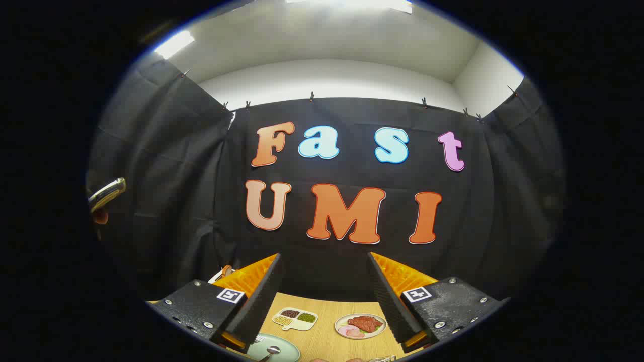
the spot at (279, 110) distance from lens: 91.9 cm
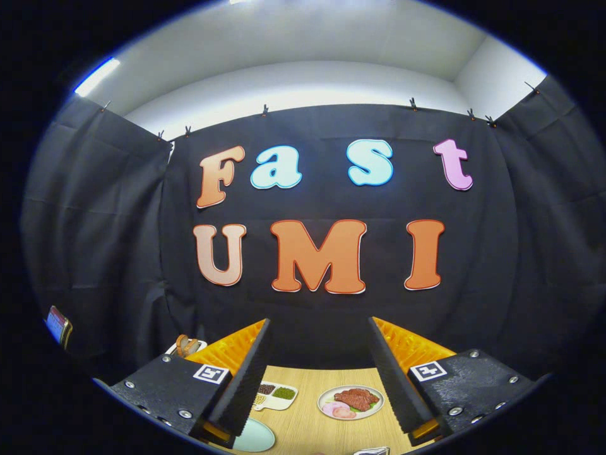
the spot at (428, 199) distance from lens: 67.2 cm
